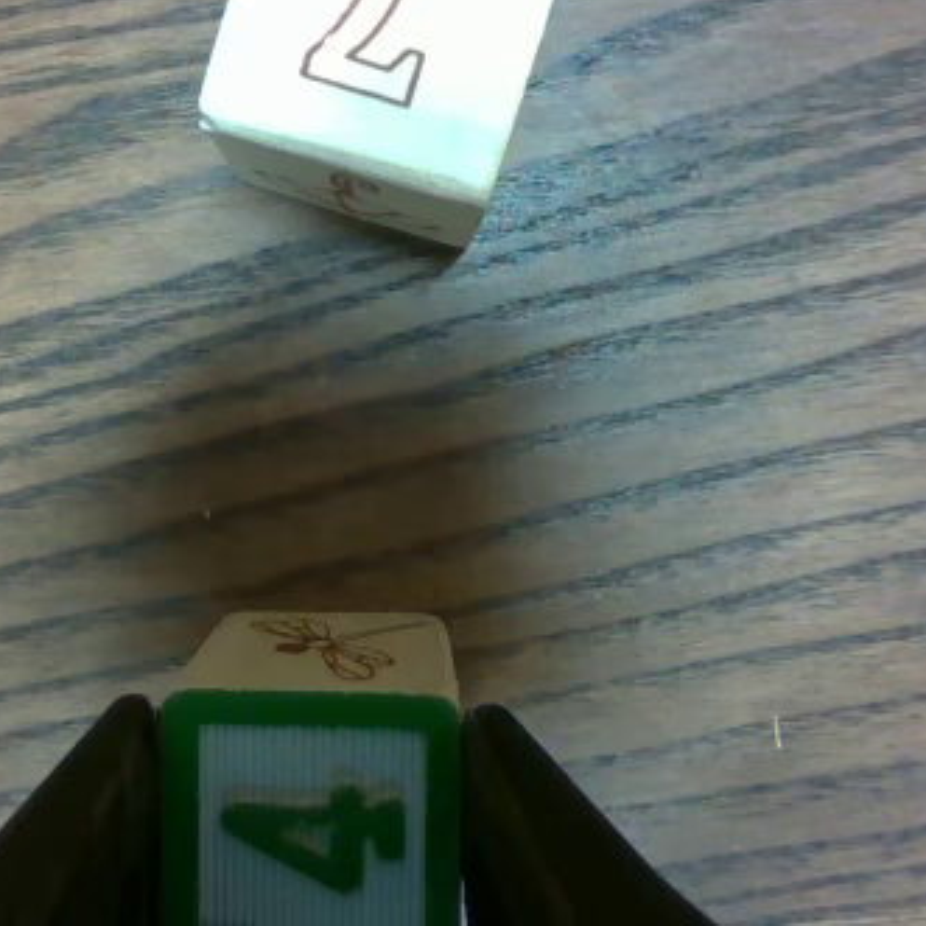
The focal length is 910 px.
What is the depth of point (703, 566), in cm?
11.6
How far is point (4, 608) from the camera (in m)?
0.12
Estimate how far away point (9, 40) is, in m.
0.12
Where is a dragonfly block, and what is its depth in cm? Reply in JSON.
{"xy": [309, 725], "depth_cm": 8.1}
